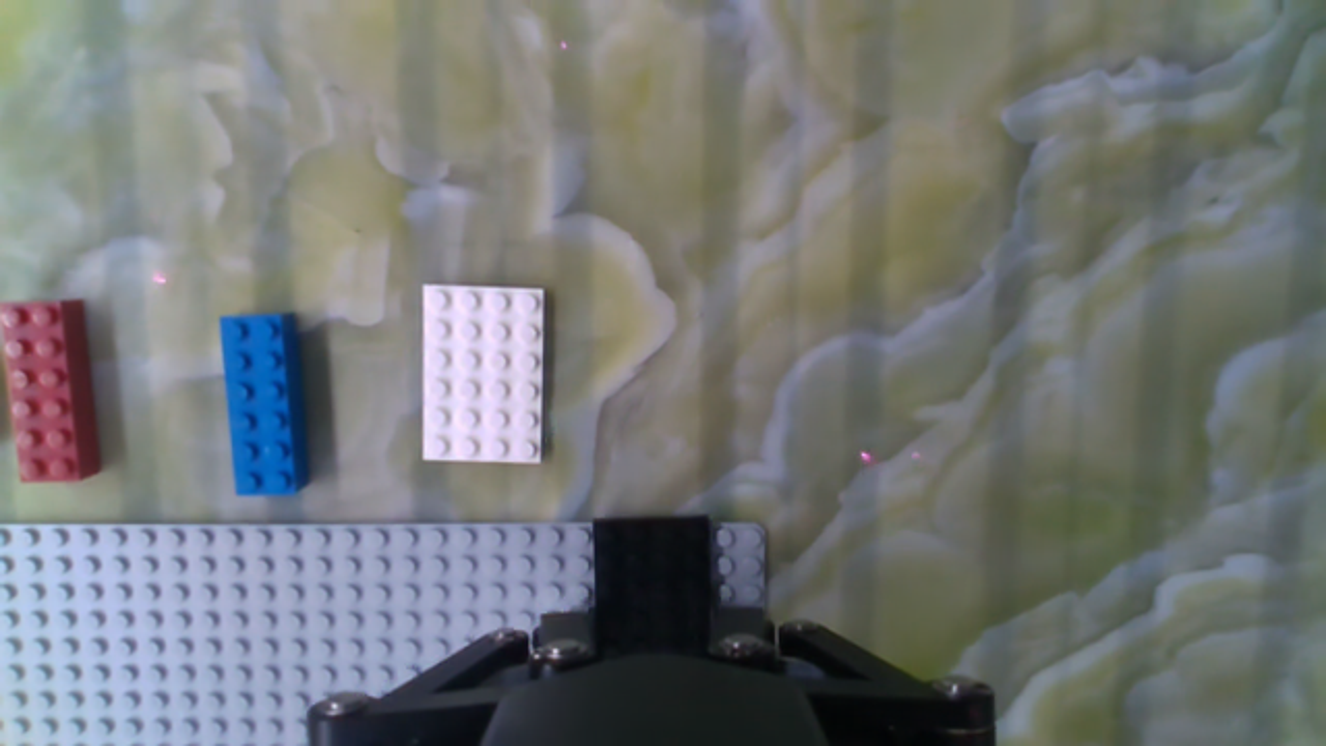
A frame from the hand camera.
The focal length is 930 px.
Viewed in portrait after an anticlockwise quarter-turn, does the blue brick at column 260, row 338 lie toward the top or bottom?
Bottom
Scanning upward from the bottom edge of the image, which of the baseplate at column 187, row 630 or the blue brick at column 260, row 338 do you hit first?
The baseplate
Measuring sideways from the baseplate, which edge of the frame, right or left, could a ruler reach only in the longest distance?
Right
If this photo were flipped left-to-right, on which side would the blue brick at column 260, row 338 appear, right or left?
Right
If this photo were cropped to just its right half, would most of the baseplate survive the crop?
No
